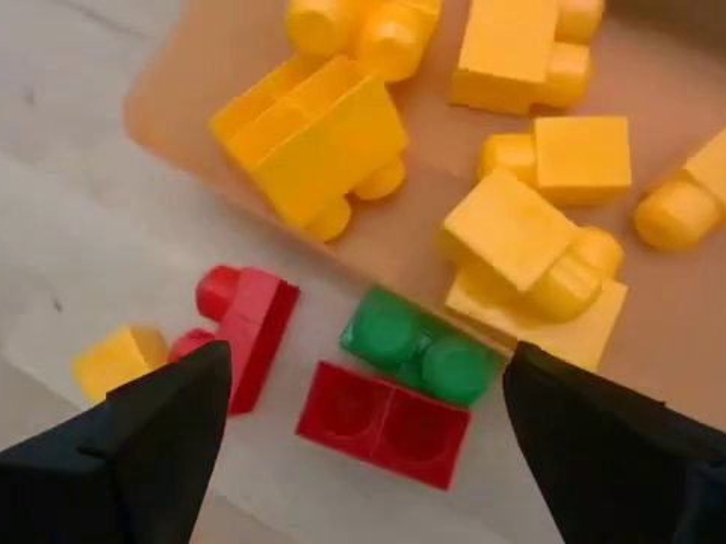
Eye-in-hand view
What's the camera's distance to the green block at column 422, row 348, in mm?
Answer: about 221 mm
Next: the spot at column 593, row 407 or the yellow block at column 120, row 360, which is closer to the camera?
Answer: the spot at column 593, row 407
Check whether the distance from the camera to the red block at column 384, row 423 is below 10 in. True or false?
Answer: true
